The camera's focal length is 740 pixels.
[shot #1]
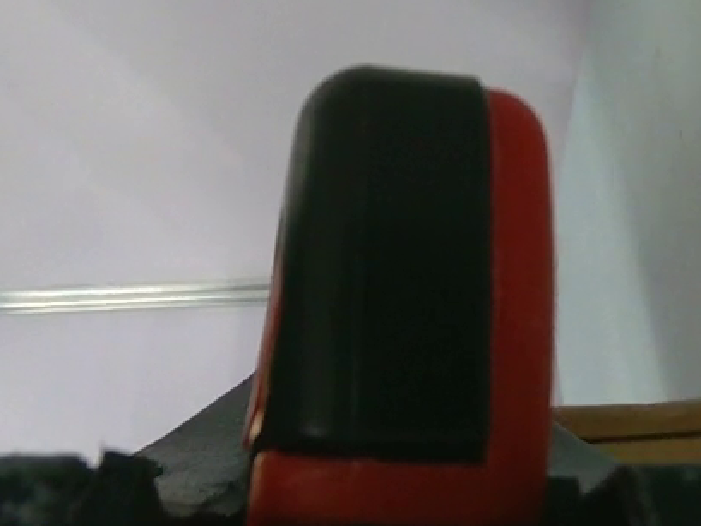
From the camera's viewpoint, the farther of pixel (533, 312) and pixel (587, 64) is pixel (587, 64).
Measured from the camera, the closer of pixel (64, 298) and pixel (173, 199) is pixel (173, 199).
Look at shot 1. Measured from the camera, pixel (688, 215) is 46.8 centimeters away.
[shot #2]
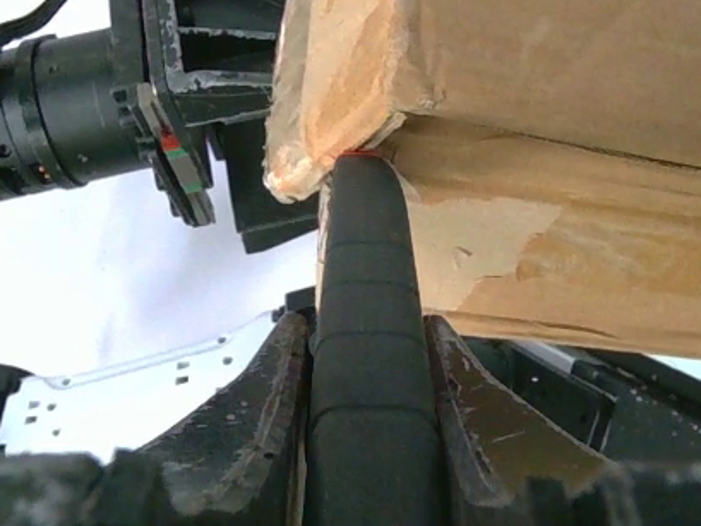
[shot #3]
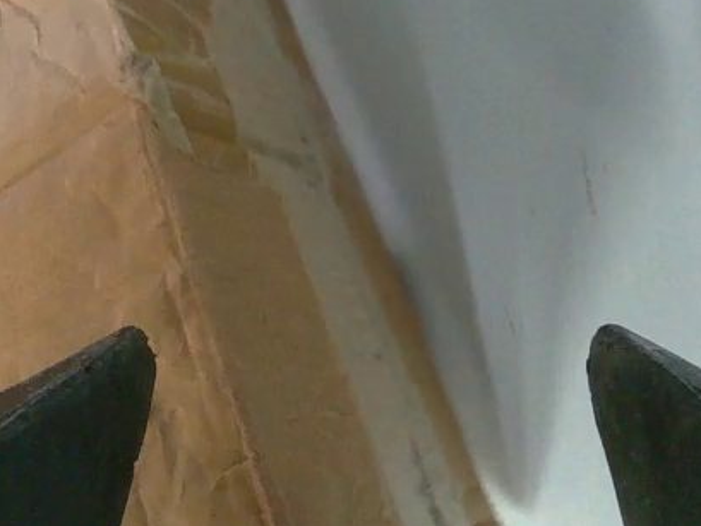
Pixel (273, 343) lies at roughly 15.8 centimeters from the camera.
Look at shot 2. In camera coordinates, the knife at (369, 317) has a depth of 11.3 centimeters.
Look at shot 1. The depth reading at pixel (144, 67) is 75.6 centimeters.
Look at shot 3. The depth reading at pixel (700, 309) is 18.4 centimeters.
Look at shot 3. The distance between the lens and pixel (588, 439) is 22.3 centimeters.
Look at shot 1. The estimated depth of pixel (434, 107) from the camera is 7.1 centimeters.
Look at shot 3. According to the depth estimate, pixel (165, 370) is 15.1 centimeters from the camera.
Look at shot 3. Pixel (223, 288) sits 15.3 centimeters from the camera.
